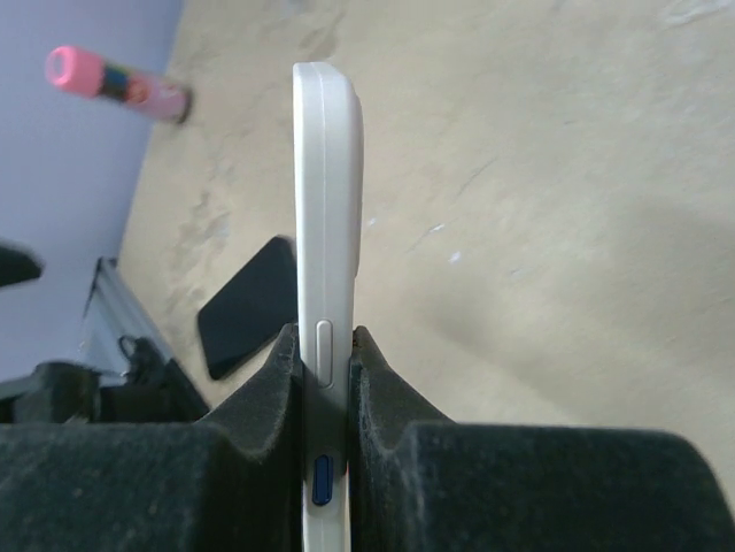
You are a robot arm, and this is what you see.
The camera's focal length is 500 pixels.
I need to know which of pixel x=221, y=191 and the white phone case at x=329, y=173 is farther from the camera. pixel x=221, y=191
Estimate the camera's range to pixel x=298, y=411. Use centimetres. about 8.4cm
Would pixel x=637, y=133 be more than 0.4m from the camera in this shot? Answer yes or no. no
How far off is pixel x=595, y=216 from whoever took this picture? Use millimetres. about 237mm
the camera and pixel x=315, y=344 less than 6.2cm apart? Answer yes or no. no
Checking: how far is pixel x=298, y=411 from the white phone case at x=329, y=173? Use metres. about 0.043m
